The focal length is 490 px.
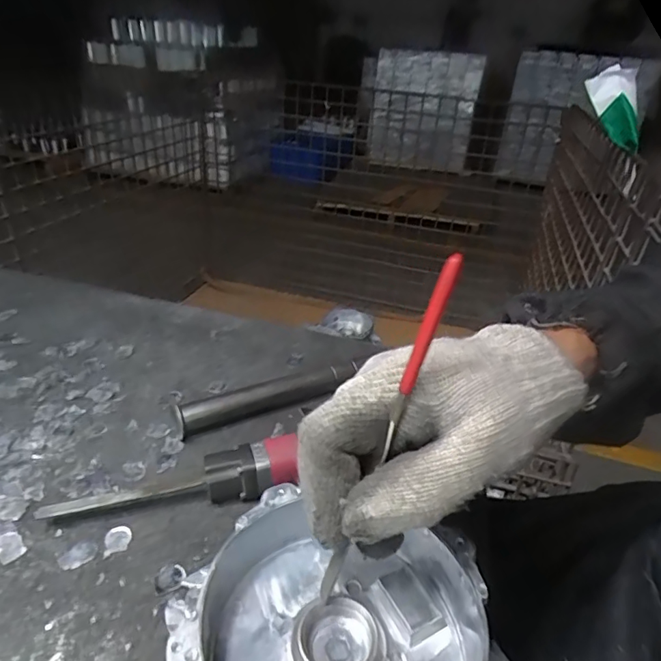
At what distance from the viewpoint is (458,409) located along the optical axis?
8.52 inches

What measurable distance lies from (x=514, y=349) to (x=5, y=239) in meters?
1.22

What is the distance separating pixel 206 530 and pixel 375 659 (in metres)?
0.12

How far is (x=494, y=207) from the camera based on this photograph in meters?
1.60

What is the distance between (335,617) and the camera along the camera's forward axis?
24.8 centimetres

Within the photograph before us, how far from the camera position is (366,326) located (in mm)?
1251

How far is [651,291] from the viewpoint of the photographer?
0.34 m

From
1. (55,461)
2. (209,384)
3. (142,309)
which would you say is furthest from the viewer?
(142,309)

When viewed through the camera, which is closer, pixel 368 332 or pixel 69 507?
pixel 69 507

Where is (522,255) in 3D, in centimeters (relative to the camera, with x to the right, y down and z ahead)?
(65.8, -25.8, 169.1)

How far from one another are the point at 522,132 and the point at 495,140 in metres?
0.09

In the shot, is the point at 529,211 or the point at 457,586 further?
the point at 529,211

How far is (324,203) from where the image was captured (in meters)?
1.98

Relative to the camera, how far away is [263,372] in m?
0.43

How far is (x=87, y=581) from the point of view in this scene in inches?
10.38

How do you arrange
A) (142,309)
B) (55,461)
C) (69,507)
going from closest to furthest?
(69,507), (55,461), (142,309)

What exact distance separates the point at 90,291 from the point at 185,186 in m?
1.44

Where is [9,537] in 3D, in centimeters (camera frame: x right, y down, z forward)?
(-18.3, 11.8, 28.2)

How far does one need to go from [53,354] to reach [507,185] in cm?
148.2

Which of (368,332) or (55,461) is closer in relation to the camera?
(55,461)

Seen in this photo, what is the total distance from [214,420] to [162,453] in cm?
4.1

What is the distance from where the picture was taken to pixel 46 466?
32.8 cm

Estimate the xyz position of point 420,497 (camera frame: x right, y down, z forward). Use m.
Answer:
(0.037, 0.068, 0.203)
